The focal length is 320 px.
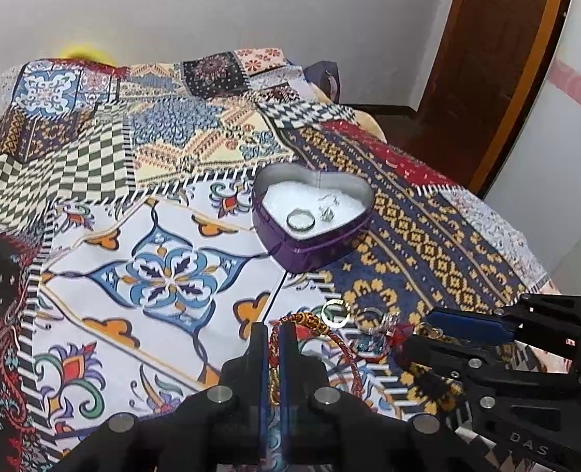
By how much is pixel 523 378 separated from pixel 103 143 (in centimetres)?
41.6

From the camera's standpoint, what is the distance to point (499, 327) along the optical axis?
150mm

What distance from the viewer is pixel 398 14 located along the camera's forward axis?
149.4 cm

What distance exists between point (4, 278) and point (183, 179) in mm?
188

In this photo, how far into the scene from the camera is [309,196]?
0.265 m

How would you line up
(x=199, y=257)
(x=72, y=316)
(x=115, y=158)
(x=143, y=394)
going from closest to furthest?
1. (x=143, y=394)
2. (x=72, y=316)
3. (x=199, y=257)
4. (x=115, y=158)

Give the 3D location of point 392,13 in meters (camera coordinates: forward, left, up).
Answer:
(1.476, -0.616, 1.318)

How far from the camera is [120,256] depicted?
0.696ft

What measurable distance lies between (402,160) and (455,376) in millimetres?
293

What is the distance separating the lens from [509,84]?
1.318 m

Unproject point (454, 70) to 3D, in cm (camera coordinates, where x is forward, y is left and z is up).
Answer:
(163.9, -105.0, 106.2)

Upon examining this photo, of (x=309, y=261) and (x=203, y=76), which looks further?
(x=203, y=76)

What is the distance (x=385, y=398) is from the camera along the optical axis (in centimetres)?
16.4

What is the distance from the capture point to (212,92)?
0.672m

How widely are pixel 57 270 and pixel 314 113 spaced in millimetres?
433

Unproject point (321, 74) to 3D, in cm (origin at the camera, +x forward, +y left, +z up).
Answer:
(137.2, -15.4, 76.6)

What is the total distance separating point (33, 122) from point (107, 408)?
511 millimetres

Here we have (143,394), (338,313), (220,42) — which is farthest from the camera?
(220,42)

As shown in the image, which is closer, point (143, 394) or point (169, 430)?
point (169, 430)

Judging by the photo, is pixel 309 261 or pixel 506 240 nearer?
pixel 309 261

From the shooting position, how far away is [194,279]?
217 millimetres

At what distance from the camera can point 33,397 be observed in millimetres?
107

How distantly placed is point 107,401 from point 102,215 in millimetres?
173
